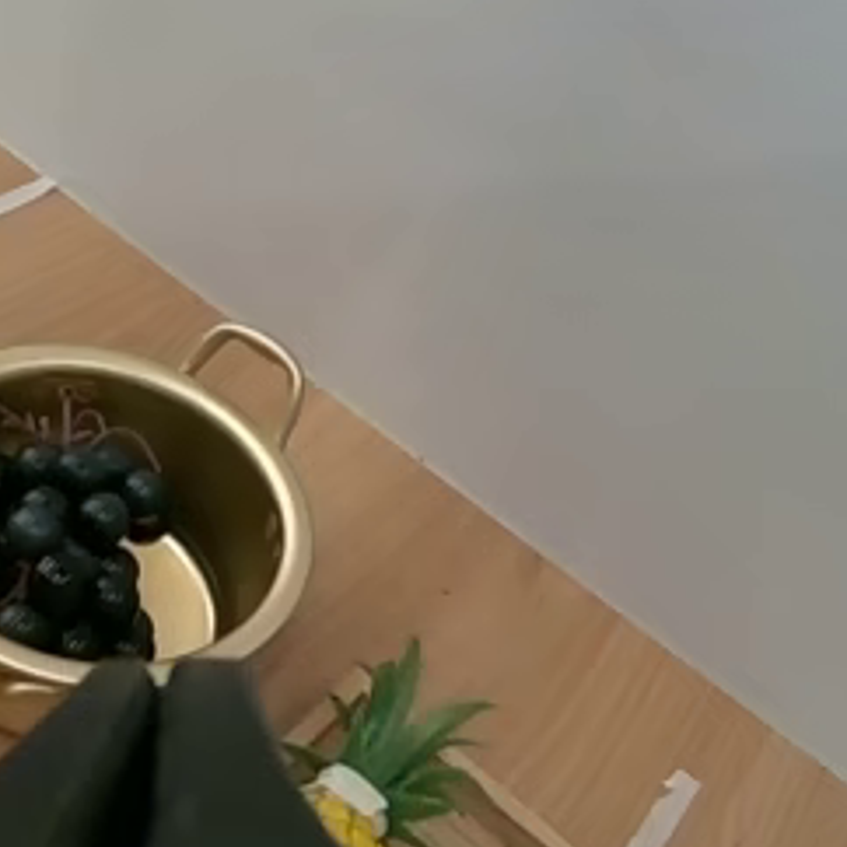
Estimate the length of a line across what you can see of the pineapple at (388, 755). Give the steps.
True size ≈ 6.2 cm
Edges: (333, 704), (451, 813)
Size in pixels = √((451 - 333)² + (813 - 704)²) = 161 px
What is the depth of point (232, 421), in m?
0.56
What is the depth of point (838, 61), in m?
0.49
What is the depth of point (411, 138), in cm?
61.0
